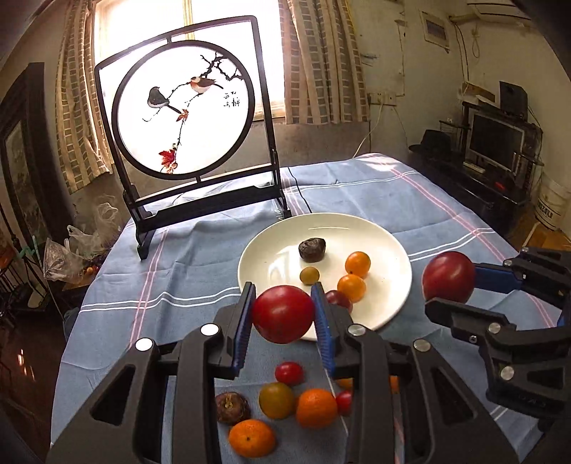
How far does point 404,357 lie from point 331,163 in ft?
2.34

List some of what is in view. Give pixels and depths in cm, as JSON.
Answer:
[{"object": "bright red tomato", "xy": [283, 314], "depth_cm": 9.5}, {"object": "blue striped cloth", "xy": [410, 192], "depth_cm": 49.6}, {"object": "white plate", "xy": [388, 246], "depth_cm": 33.2}]

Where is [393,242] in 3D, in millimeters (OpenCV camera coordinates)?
(181, 12, 326)

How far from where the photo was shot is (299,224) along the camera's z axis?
0.41m

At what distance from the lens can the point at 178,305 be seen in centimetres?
30.5

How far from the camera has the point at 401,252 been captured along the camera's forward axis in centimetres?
30.3

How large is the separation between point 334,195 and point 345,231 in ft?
0.57

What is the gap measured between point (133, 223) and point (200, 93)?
417mm

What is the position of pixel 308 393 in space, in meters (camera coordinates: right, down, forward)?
(0.024, 0.147, 0.164)

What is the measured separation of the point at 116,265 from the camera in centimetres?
38.8

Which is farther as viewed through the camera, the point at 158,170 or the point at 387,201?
the point at 387,201

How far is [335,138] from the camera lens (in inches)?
44.03

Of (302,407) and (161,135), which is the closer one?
(302,407)

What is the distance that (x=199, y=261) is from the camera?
0.39 metres

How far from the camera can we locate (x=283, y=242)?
38.6cm

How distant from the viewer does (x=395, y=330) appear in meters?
0.23

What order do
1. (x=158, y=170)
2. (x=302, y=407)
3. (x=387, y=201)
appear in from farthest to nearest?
(x=387, y=201) > (x=158, y=170) > (x=302, y=407)
